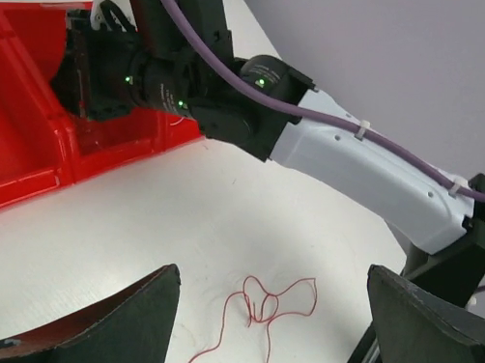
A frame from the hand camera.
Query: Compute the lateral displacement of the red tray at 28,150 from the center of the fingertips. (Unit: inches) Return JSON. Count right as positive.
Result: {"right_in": -11}
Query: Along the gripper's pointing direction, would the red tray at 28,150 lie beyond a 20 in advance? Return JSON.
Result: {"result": false}
